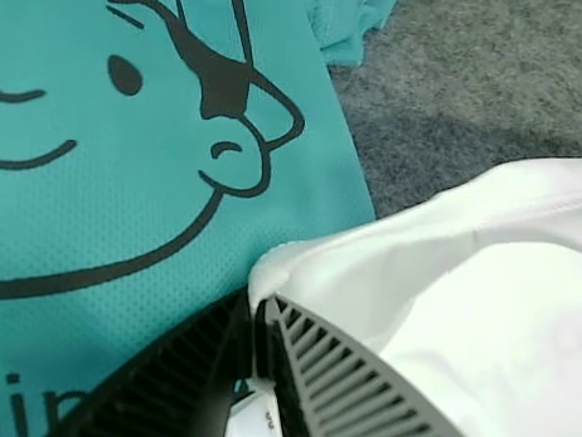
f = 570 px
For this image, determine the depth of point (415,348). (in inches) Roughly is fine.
6 inches from the camera.
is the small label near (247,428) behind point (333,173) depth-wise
No
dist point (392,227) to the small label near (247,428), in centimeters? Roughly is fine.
I'd say 6 centimeters.
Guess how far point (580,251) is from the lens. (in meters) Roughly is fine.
It's 0.16 meters away.
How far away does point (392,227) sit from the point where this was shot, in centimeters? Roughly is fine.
Looks like 15 centimeters.
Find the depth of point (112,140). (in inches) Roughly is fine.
Depth: 5 inches.
